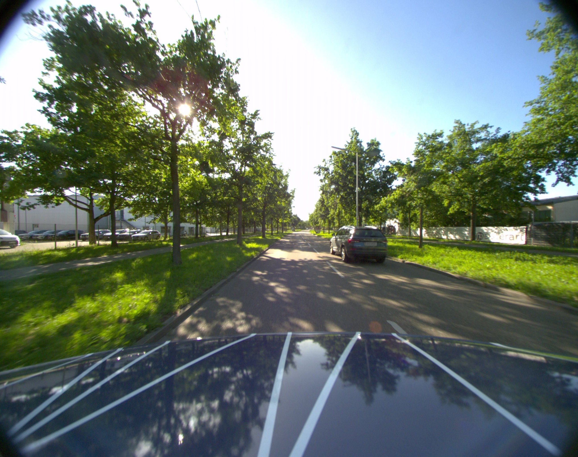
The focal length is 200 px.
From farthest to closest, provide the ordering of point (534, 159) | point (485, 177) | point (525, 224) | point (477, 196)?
point (525, 224), point (477, 196), point (485, 177), point (534, 159)

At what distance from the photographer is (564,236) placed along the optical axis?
1699 centimetres

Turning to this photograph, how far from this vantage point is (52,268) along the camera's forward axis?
7.94 metres

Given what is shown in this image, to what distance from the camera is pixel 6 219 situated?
21.8 meters

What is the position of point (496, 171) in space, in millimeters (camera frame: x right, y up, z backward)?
(12417, 3549, -12226)

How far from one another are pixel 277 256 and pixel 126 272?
7.06 meters

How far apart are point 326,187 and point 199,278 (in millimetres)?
19574

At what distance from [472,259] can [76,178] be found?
63.2 ft

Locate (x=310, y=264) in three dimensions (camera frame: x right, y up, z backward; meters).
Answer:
(0.91, -1.55, -9.28)

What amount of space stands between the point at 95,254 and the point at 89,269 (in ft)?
15.1

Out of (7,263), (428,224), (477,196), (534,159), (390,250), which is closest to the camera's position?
(390,250)

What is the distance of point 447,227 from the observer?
27.8 metres

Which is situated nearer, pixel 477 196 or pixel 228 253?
pixel 228 253

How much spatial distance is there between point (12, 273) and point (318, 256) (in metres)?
12.1

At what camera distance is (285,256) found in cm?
1215

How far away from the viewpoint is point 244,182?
13770 mm

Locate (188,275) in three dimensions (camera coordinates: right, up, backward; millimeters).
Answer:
(-3429, -1484, -6823)

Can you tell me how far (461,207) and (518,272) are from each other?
23940mm

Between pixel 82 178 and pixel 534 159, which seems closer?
pixel 82 178

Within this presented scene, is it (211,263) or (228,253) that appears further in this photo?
(228,253)

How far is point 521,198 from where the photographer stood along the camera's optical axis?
1612 centimetres

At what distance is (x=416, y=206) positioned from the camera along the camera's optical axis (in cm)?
1200

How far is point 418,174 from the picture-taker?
1179 centimetres
